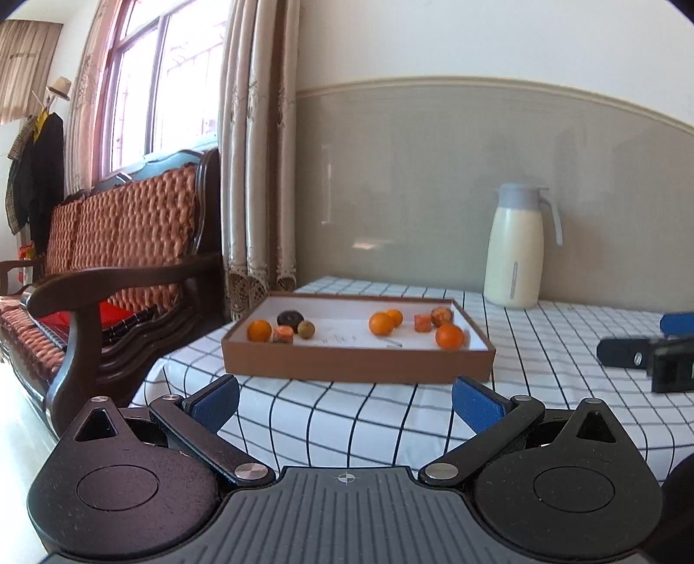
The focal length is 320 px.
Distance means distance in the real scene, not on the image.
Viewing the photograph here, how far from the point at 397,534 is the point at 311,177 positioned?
923mm

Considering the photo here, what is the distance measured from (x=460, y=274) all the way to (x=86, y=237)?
1566mm

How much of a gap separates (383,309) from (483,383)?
23.8 centimetres

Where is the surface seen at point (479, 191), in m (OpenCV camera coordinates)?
(0.329, -0.269, 0.728)

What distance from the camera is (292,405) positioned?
33.3 cm

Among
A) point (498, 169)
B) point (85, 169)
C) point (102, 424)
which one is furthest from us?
point (85, 169)

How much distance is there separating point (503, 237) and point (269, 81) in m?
0.723

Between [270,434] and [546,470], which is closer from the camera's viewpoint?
[546,470]

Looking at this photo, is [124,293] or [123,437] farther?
[124,293]

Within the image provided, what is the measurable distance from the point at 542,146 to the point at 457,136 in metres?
0.224

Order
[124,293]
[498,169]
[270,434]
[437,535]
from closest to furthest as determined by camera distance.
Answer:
[437,535] < [270,434] < [498,169] < [124,293]

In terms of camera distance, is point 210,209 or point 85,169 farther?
point 85,169

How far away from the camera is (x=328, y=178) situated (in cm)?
85.9

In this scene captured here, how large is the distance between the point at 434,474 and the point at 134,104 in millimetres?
2214

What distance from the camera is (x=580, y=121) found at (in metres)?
0.573

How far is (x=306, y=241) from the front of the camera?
3.041ft

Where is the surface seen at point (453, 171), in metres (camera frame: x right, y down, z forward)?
(0.268, -0.321, 0.739)

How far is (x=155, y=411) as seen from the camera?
0.263ft

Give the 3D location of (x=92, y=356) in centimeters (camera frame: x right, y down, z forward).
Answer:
(-55.0, 12.3, 53.7)

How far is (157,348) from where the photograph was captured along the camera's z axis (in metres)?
0.728

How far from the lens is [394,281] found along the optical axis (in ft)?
2.831

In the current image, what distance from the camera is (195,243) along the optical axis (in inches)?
34.26

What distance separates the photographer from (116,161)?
149.6 centimetres
